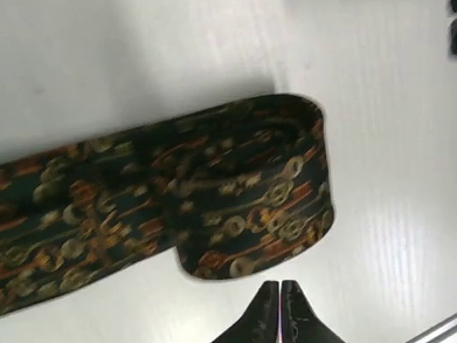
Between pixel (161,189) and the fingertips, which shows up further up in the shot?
pixel (161,189)
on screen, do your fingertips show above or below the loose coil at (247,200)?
below
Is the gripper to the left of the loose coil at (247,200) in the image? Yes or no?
no
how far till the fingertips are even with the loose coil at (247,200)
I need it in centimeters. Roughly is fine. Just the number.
4
